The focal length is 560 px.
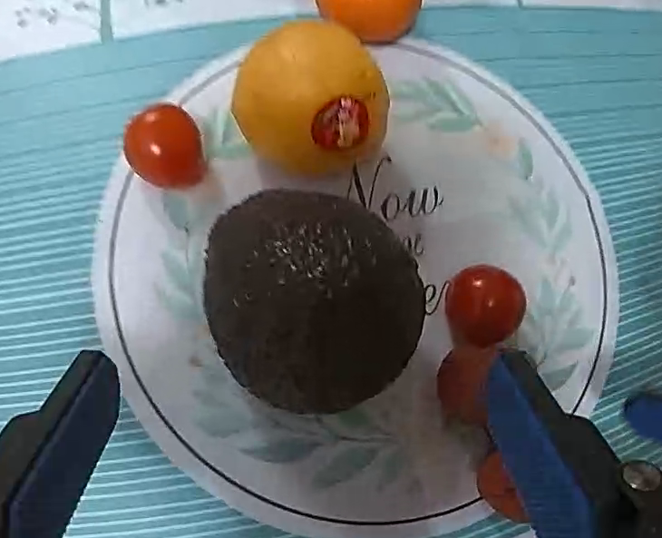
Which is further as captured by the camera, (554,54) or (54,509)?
(554,54)

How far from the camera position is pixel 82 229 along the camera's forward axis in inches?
7.43

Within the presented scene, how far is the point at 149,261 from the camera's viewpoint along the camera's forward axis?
0.189 m

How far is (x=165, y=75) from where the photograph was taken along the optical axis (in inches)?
8.45

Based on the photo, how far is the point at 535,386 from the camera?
0.343 ft

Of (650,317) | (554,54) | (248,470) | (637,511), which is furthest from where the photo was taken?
(554,54)

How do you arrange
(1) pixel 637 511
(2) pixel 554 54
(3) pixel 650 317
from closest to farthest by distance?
(1) pixel 637 511, (3) pixel 650 317, (2) pixel 554 54

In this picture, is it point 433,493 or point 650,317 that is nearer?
point 433,493

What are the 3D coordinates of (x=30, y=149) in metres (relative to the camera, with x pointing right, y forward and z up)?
(-0.119, 0.195, 0.046)

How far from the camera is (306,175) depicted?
0.682 feet

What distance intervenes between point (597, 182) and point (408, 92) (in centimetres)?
9.4

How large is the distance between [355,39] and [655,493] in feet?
0.533

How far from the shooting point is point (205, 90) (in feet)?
0.705

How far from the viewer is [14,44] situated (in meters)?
0.210

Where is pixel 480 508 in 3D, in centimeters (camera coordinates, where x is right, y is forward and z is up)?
(5.2, 17.7, -8.4)

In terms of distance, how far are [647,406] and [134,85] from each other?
0.735ft

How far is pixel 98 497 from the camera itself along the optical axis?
160 millimetres

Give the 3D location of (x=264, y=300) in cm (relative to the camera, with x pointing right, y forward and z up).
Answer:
(-1.6, 13.6, -0.8)

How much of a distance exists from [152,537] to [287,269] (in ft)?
0.332

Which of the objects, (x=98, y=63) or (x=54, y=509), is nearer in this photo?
(x=54, y=509)

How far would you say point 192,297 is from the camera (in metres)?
0.187

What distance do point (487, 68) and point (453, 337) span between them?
0.420ft

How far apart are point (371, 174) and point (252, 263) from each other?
8.8 centimetres
